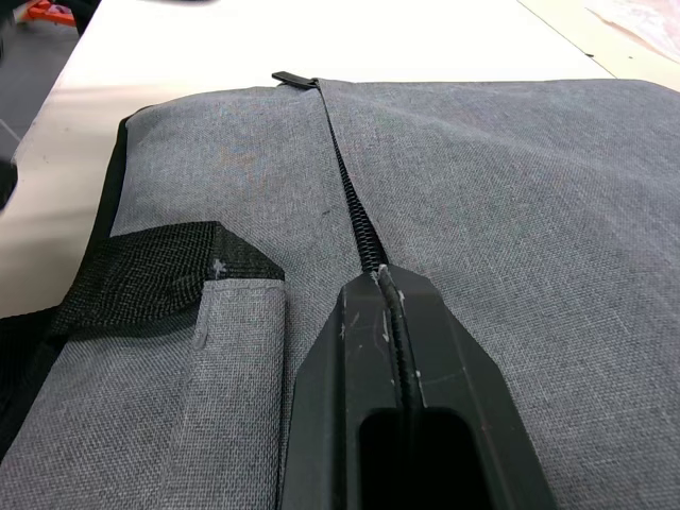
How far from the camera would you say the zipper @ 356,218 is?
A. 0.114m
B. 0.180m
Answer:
A
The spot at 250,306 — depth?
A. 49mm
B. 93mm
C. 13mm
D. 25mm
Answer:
B
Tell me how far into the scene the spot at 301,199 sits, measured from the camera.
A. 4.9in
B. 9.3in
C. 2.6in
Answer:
A
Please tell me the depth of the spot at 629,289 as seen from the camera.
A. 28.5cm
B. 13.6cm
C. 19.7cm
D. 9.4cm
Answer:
D
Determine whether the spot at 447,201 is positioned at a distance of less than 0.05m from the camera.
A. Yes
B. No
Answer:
B
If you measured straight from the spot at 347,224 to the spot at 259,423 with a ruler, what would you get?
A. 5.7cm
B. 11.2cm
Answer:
A
